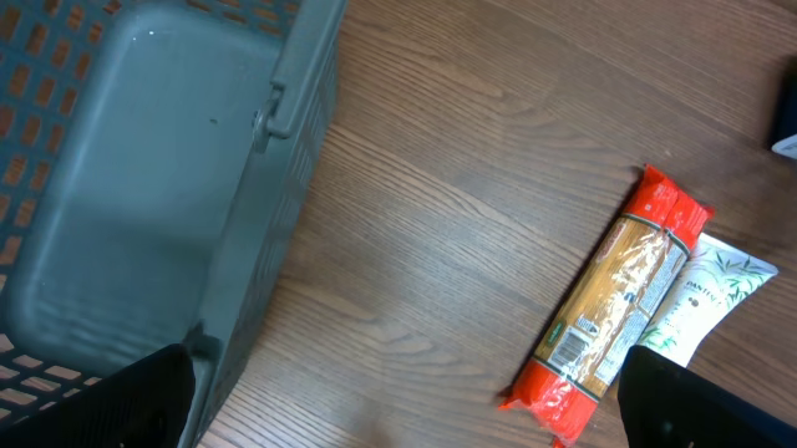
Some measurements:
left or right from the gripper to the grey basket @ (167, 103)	Left.
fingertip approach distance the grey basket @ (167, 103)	355 millimeters.
